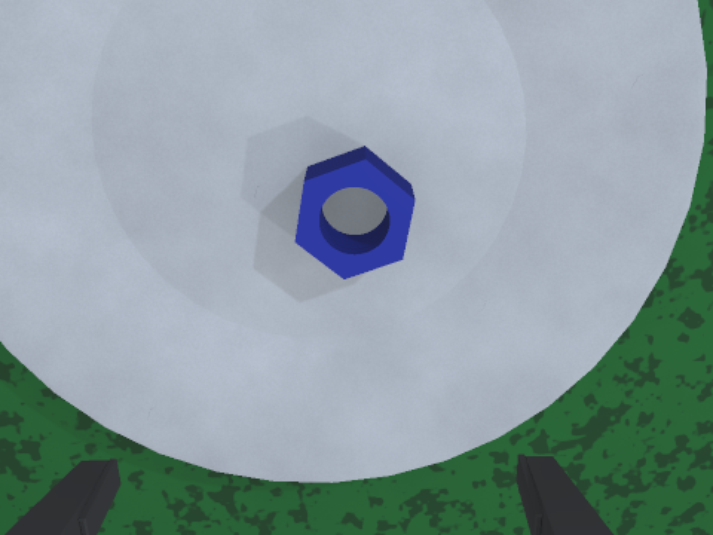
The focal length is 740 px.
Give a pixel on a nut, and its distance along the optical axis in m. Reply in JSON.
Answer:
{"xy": [346, 245], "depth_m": 0.268}

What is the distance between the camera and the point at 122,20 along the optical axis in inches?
9.90

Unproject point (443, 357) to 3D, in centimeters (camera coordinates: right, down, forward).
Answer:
(3.4, 3.6, 29.3)

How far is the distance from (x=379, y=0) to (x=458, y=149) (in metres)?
0.058

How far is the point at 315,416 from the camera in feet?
0.982

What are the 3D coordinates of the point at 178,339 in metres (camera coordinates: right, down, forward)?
(-0.069, 0.028, 0.292)

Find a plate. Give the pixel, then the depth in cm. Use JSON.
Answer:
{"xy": [189, 187], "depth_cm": 27.4}

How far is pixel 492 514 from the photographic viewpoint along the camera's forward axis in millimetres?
335

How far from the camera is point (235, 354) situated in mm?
296

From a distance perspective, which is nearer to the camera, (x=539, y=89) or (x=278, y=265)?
(x=539, y=89)

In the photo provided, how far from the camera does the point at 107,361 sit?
0.288 metres

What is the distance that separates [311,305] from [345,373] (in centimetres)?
3.1

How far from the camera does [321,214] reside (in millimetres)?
271

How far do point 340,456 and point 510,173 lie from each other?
5.15 inches

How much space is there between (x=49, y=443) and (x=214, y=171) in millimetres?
144

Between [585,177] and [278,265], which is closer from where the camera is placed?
[585,177]

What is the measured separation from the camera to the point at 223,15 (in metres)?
0.251

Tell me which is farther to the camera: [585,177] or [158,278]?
[158,278]

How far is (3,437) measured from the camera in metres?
0.319
